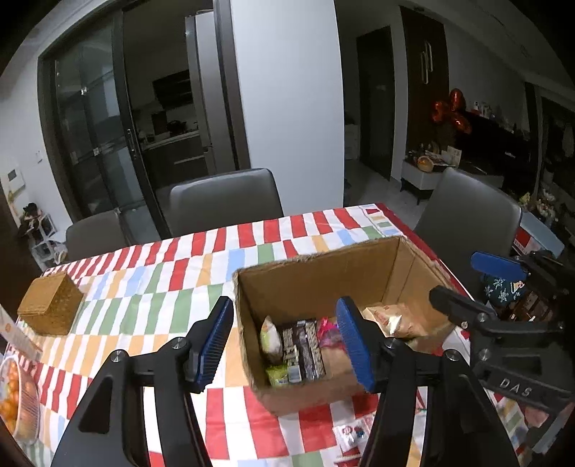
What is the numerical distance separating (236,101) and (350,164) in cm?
252.3

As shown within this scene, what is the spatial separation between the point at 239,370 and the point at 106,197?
5.586ft

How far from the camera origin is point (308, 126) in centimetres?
116.0

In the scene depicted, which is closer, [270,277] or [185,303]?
[270,277]

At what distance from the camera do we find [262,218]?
71.2 centimetres

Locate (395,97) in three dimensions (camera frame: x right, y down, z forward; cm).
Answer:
(128.9, -170.7, 190.7)

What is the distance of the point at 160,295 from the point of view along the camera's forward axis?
422mm

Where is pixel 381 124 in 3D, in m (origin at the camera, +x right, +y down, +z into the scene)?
(1.287, -1.599, 2.429)

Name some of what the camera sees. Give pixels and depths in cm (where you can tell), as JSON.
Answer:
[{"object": "woven basket", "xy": [50, 305]}, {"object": "cardboard box", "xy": [317, 273], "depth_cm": 27.7}, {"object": "small green pouch", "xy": [278, 375], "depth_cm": 25.0}, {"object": "green-and-white packet", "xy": [270, 338], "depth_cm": 28.1}]

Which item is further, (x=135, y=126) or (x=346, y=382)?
(x=135, y=126)

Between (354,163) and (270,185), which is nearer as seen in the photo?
(270,185)

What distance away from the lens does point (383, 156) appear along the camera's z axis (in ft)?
8.577

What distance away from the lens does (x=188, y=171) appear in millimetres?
2991

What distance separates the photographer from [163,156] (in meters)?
2.770

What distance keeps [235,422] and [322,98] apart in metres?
1.400

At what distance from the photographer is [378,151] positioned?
269.1 centimetres

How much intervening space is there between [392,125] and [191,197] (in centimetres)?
255.9

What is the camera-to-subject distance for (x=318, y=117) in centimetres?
113.0
